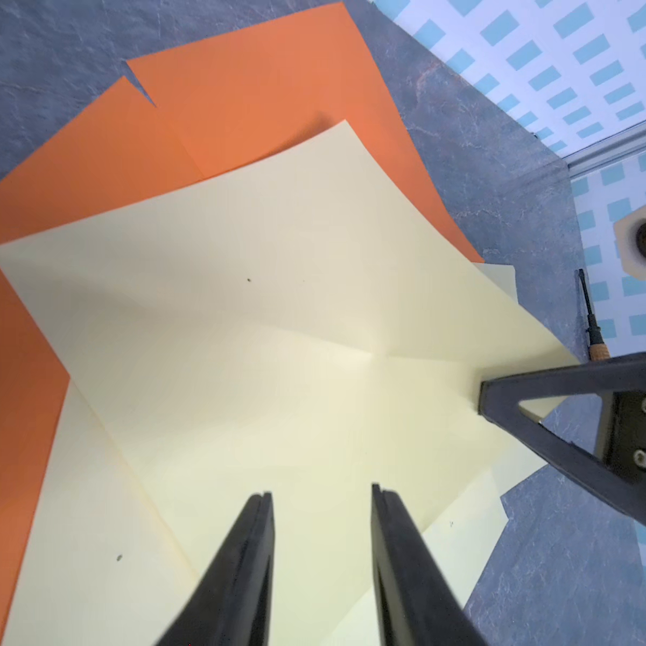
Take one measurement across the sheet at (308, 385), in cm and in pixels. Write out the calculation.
True size ≈ 25.2 cm
Edge pixels: (134, 205), (436, 517)
Apparent size = √((436 - 134)² + (517 - 205)²) = 434 px
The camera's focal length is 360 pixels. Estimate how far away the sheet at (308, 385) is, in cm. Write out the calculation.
Distance = focal length × true size / apparent size = 360 × 25.2 / 434 = 20.9 cm
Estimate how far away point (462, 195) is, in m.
0.349
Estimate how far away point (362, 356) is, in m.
0.222
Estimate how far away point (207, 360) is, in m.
0.168
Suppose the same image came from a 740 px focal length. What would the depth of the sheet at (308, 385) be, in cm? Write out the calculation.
Distance = focal length × true size / apparent size = 740 × 25.2 / 434 = 43.0 cm
